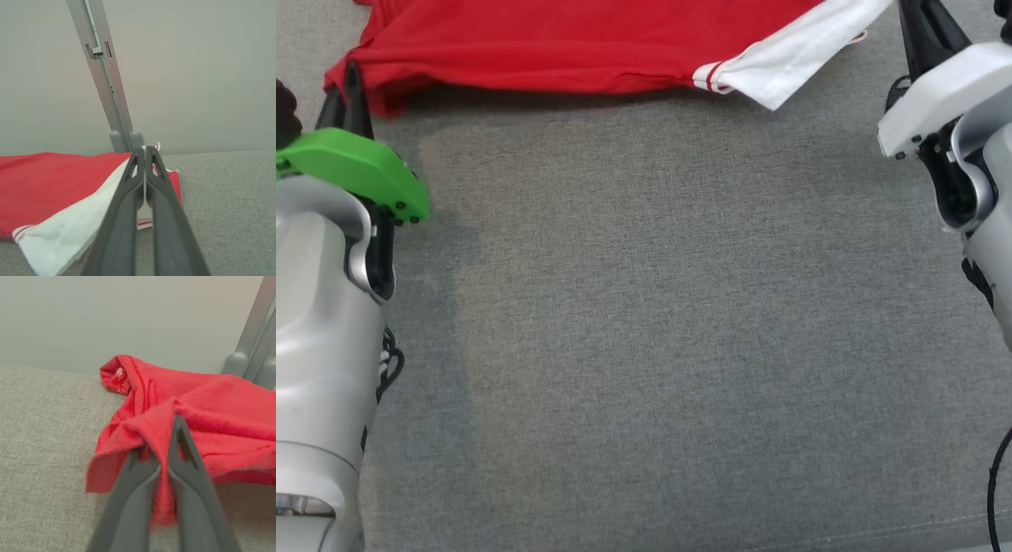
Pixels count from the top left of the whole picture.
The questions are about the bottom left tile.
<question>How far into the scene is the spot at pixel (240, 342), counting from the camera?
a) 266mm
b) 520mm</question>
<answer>b) 520mm</answer>
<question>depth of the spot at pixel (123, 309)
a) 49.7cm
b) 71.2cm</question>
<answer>a) 49.7cm</answer>
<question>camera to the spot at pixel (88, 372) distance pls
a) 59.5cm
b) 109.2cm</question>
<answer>a) 59.5cm</answer>
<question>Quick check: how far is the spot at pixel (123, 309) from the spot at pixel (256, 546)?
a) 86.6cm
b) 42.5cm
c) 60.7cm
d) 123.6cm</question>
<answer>b) 42.5cm</answer>
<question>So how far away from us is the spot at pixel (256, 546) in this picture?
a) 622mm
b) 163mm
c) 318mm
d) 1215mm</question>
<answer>b) 163mm</answer>
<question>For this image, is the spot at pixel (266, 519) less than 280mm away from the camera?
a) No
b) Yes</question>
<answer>b) Yes</answer>
